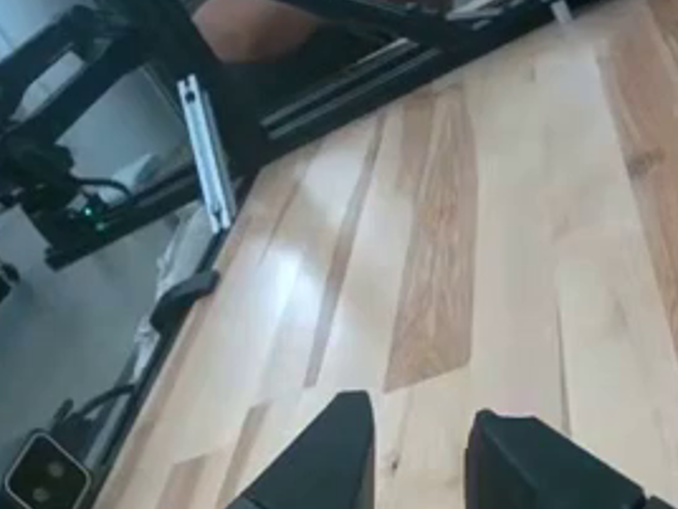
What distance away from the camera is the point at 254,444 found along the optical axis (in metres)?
0.41

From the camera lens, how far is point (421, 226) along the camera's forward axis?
514 millimetres

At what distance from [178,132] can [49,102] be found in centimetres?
14.3

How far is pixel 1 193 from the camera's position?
861 mm

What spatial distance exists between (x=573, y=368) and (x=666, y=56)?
0.27 metres

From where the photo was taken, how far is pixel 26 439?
1.450 ft

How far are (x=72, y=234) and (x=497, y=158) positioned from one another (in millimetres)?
541

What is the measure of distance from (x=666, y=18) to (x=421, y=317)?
298mm

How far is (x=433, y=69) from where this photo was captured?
2.390ft

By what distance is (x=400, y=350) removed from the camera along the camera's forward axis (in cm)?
41.3

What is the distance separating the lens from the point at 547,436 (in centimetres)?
9.0

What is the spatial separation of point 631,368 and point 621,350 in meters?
0.01

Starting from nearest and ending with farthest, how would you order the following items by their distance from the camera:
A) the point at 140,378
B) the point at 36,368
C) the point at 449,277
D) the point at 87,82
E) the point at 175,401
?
1. the point at 449,277
2. the point at 175,401
3. the point at 140,378
4. the point at 87,82
5. the point at 36,368

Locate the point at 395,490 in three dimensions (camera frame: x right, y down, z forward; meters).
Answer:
(0.023, 0.097, 0.334)

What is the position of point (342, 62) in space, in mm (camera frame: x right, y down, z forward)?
(4, -194, 839)

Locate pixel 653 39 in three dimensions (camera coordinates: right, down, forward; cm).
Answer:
(20.9, -14.2, 54.8)

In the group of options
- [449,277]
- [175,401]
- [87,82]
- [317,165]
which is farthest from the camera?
[87,82]

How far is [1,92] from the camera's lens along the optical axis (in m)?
0.84

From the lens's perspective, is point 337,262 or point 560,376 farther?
point 337,262

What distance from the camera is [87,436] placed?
1.634 ft

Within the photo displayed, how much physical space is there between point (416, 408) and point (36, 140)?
0.64m

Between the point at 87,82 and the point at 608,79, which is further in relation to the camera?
the point at 87,82
